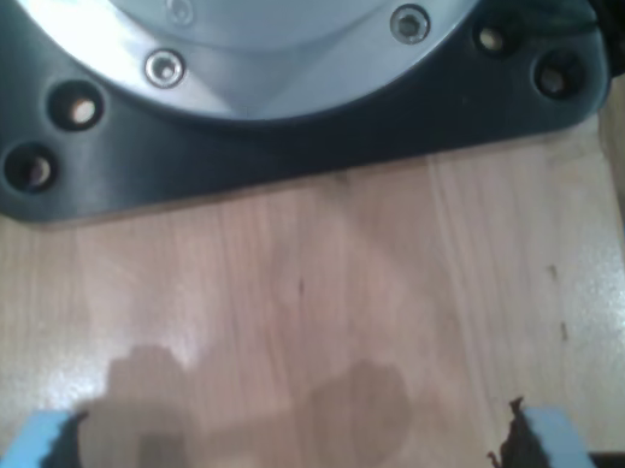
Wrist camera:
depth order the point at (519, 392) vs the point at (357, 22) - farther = point at (519, 392)
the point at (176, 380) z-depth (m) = 0.171
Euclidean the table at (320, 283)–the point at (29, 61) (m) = 0.084
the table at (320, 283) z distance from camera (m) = 0.173
